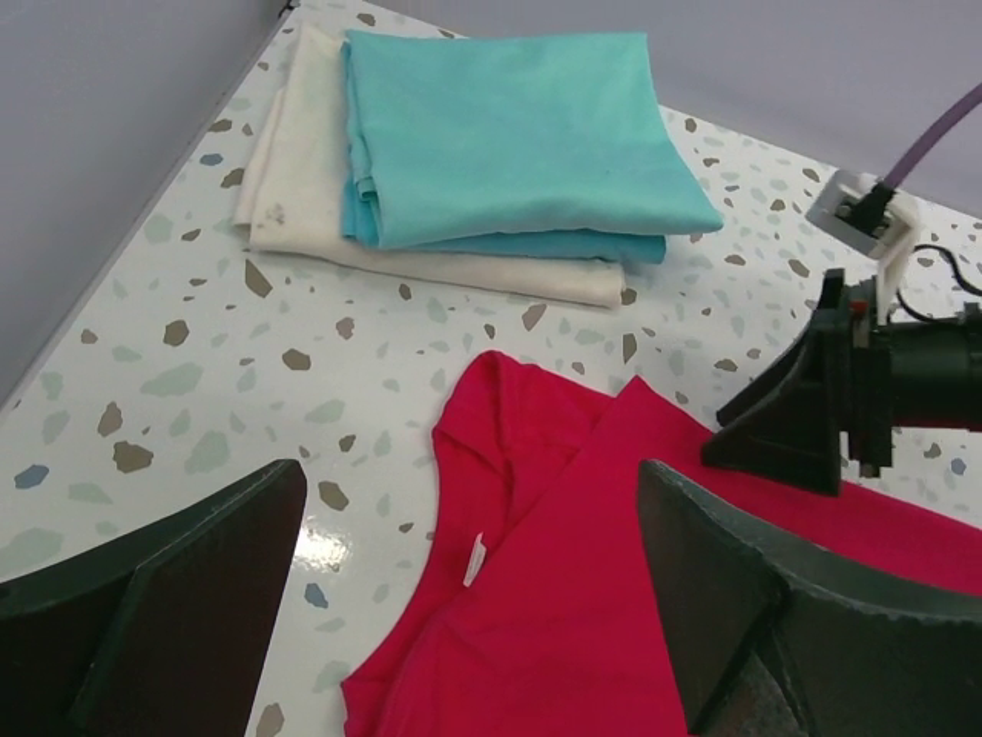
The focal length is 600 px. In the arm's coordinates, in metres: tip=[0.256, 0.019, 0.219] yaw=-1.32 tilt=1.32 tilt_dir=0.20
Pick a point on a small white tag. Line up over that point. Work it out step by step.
Small white tag: pixel (479, 551)
Going straight down, the gripper lands at: (410, 589)
Offset right in the picture: about 0.037 m
Offset up in the picture: about 0.019 m
Picture right, in the arm's axes = (cos(yaw), sin(yaw)) = (cos(-1.32), sin(-1.32)) = (0.248, -0.969)
Picture up, in the arm's axes = (-sin(yaw), cos(yaw)) = (0.969, 0.248)
Move = offset right * picture right + offset up * picture up = 0.037 * (0.248, -0.969) + 0.019 * (0.969, 0.248) = (0.028, -0.031) m
New position = tip + move = (0.256, 0.019) + (0.028, -0.031) = (0.284, -0.012) m
Length of the move = sqrt(0.028^2 + (-0.031)^2) = 0.042 m
Lined up to begin with (within 0.02 m)? 0.042 >= 0.02, so no
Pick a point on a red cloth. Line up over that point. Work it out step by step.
Red cloth: pixel (550, 648)
Going straight down, the gripper lands at: (410, 589)
Offset right in the picture: about 0.078 m
Offset up in the picture: about -0.030 m
Picture right, in the arm's axes = (cos(yaw), sin(yaw)) = (cos(-1.32), sin(-1.32)) = (0.248, -0.969)
Picture up, in the arm's axes = (-sin(yaw), cos(yaw)) = (0.969, 0.248)
Move = offset right * picture right + offset up * picture up = 0.078 * (0.248, -0.969) + (-0.030) * (0.969, 0.248) = (-0.010, -0.083) m
New position = tip + move = (0.256, 0.019) + (-0.010, -0.083) = (0.246, -0.064) m
Length of the move = sqrt((-0.010)^2 + (-0.083)^2) = 0.084 m
Lined up to begin with (within 0.02 m)? 0.084 >= 0.02, so no
